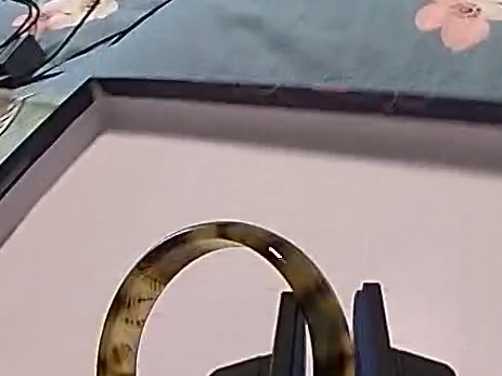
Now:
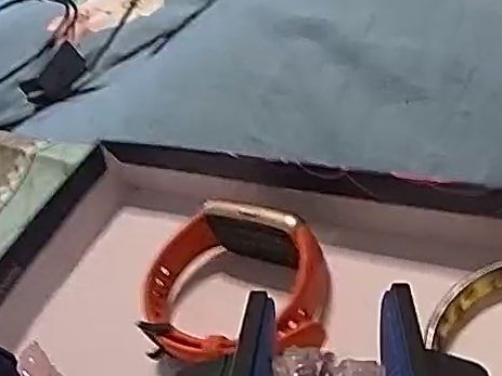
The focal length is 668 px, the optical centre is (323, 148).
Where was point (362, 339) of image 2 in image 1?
[286, 198]
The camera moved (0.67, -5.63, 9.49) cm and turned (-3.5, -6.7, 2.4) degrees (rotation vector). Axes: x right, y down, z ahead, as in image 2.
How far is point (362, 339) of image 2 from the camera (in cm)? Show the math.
Same point in image 1: (286, 198)
Lens distortion: too large to triangulate
Depth by eye ≈ 20.4 cm
